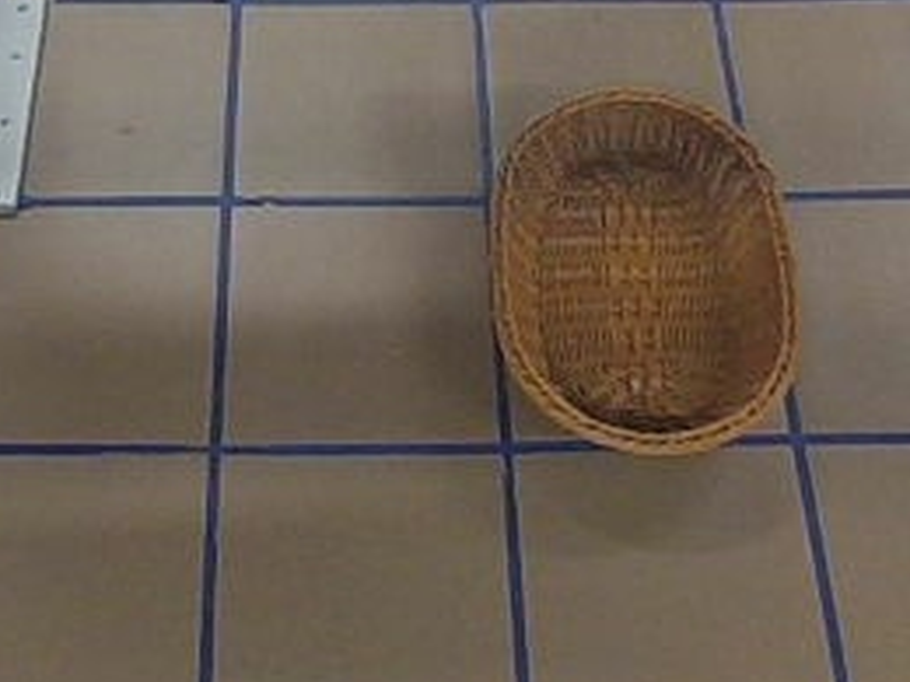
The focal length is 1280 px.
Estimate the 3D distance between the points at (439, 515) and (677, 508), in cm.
19.2
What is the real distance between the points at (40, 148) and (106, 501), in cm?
35.9
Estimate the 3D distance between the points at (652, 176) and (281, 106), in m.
0.355
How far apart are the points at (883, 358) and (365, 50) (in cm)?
55.5
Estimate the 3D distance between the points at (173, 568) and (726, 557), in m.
0.437
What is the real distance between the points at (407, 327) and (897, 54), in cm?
56.8
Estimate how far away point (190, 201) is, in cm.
118.3
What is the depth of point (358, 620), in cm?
99.6
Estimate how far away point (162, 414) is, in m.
1.081
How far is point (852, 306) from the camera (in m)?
1.123
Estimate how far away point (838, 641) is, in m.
0.981
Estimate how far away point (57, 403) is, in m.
1.086
